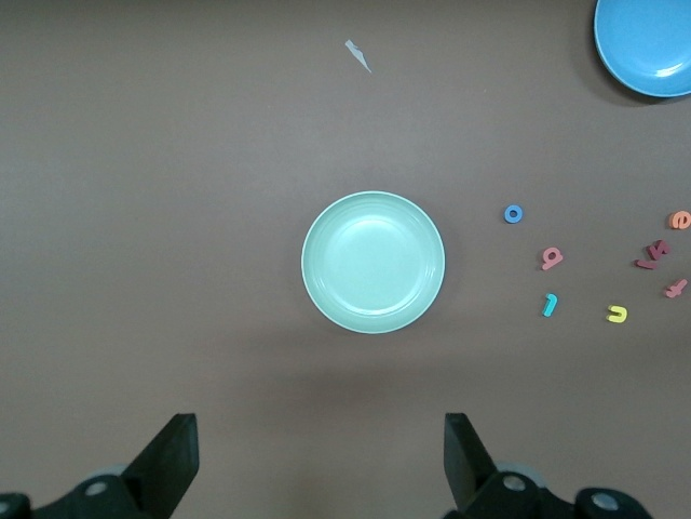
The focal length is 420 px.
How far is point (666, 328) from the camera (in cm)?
60.2
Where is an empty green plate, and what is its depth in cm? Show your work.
Location: (373, 263)
Edges: (301, 262), (445, 262)
Size in pixels = 445 − 301 = 144 px
Real size ≈ 19.8 cm
Depth = focal length × real size ÷ size in pixels = 420 × 19.8 ÷ 144 = 57.8 cm
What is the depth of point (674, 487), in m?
0.62
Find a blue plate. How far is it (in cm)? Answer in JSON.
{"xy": [648, 44], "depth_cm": 56.1}
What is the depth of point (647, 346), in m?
0.60
